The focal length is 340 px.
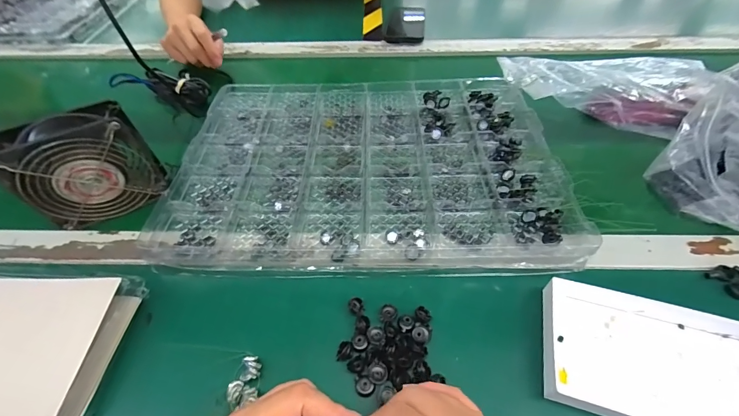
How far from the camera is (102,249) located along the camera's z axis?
0.375 m

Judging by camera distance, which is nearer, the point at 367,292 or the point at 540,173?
the point at 367,292

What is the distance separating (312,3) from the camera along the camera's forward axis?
3.248ft

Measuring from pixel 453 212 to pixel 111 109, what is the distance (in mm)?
380

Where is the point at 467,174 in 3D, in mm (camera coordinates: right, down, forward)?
(117, -41, 413)

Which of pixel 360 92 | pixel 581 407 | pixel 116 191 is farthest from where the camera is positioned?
pixel 360 92

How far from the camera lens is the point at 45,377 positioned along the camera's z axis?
1.134 feet

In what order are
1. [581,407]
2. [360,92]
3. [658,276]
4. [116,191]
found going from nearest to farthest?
[581,407], [658,276], [116,191], [360,92]

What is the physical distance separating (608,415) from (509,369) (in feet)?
0.249

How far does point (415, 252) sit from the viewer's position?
0.347m

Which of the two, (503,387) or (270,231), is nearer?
(503,387)

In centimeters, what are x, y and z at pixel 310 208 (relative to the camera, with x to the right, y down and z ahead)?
(-6.5, 0.1, 37.9)

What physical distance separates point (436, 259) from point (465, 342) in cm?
8.1

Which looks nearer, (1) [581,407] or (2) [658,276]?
(1) [581,407]

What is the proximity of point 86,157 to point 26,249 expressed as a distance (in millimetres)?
133

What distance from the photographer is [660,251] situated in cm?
35.7

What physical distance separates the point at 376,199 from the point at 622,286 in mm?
265

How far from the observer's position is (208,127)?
0.469 meters

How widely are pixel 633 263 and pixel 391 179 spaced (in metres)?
0.265

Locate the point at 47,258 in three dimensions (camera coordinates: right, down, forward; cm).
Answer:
(-35.2, 5.5, 37.2)

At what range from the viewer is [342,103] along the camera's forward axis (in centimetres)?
51.3

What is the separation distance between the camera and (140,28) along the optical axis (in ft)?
2.964

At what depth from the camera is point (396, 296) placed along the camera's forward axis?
1.086ft
